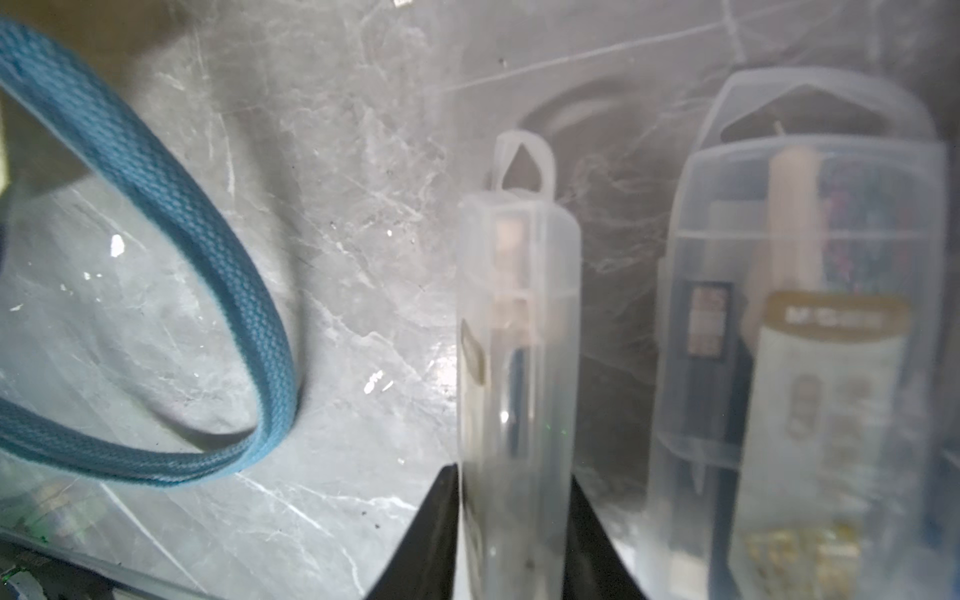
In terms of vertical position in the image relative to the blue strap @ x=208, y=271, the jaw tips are further down.
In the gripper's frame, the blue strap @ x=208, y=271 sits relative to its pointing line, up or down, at 5 cm up.
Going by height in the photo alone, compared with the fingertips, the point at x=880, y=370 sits higher.
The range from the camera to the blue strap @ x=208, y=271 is 10 cm.
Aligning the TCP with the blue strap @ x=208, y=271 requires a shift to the left.
